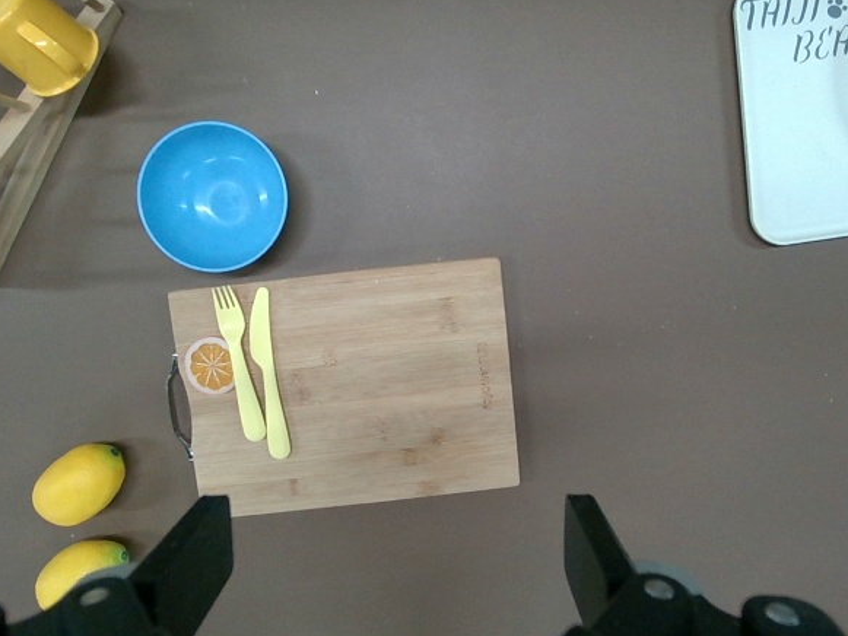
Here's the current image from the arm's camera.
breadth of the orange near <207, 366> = 4.9 centimeters.
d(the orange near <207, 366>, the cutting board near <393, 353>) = 18.3 centimeters.
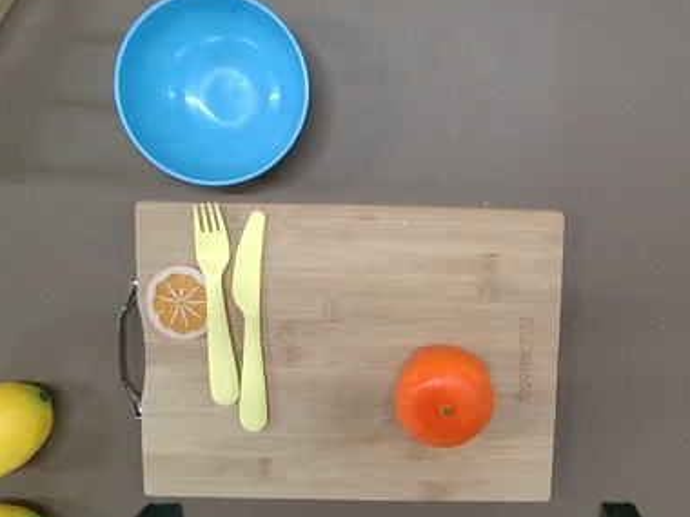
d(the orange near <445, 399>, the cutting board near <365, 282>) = 11.1 centimeters.
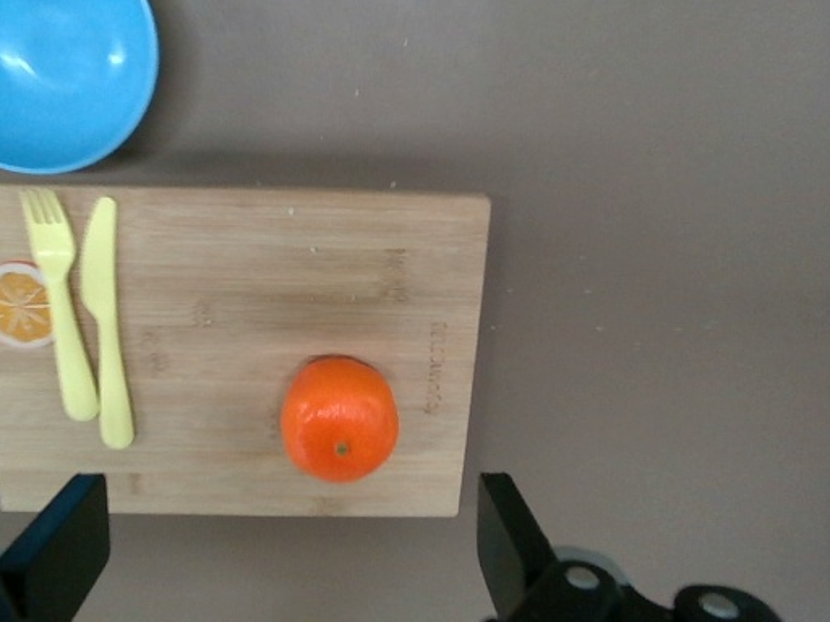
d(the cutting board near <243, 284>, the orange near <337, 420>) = 10.3 centimeters.
